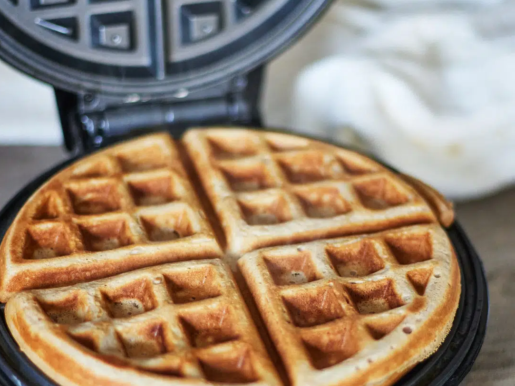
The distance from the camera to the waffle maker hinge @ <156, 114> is twenty-three inches.
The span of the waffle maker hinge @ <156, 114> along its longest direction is four inches.
